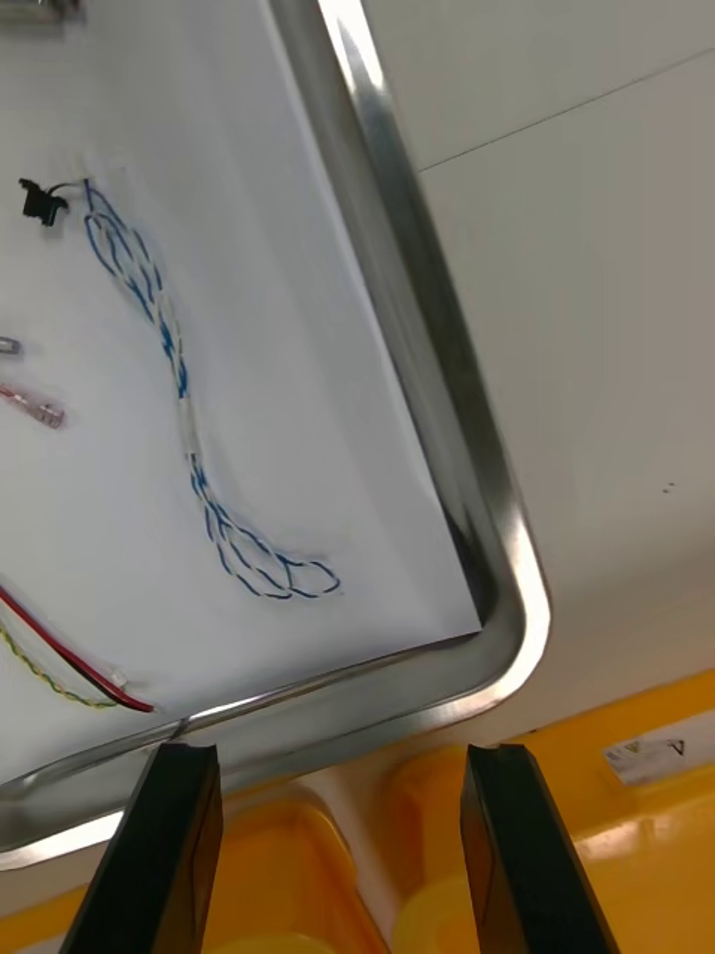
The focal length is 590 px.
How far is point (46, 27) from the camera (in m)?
0.177
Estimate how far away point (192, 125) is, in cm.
18.6
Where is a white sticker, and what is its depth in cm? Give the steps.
Location: (656, 752)
Opposite edges: (657, 729), (672, 776)
Size in pixels = sqrt((672 - 657)^2 + (776 - 729)^2) = 49 px
Real size: about 1.9 cm
Distance = focal length * real size / size in pixels = 590 * 1.9 / 49 = 22.9 cm
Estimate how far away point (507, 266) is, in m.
0.204
